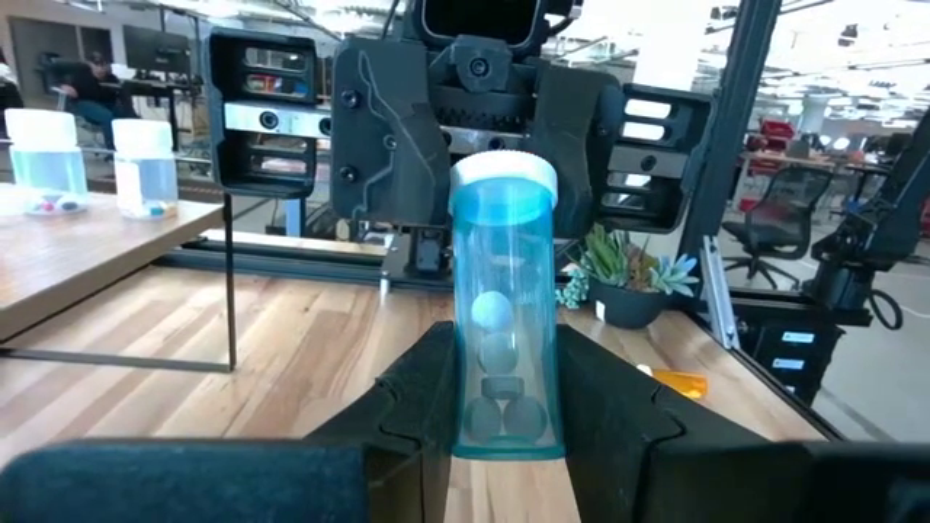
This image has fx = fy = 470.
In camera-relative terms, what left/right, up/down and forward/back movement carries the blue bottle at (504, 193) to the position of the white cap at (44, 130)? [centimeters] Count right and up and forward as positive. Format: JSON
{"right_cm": -26.6, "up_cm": 6.7, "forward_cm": 18.1}
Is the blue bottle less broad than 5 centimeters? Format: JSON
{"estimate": true}
